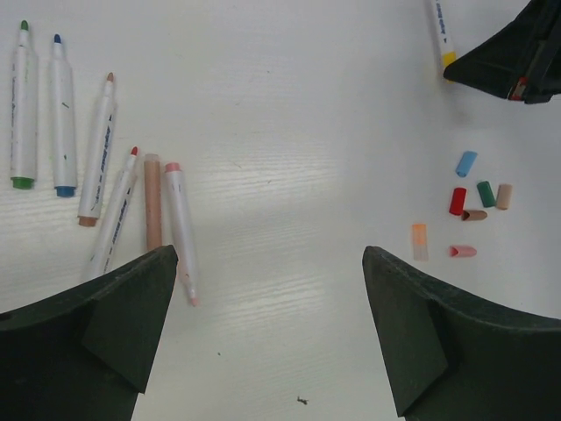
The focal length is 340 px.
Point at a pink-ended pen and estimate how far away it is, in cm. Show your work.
Pixel: (188, 272)
Opposite edges: (174, 162), (191, 303)
Apparent size = √((191 − 174)² + (303 − 162)²) = 142 px
True size ≈ 11.1 cm
Distance from the camera = focal length × true size / apparent size = 340 × 11.1 / 142 = 26.6 cm
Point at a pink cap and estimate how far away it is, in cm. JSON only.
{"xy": [173, 166], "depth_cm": 26.3}
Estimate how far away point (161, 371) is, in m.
0.261
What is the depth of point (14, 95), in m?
0.223
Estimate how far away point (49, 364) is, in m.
0.070
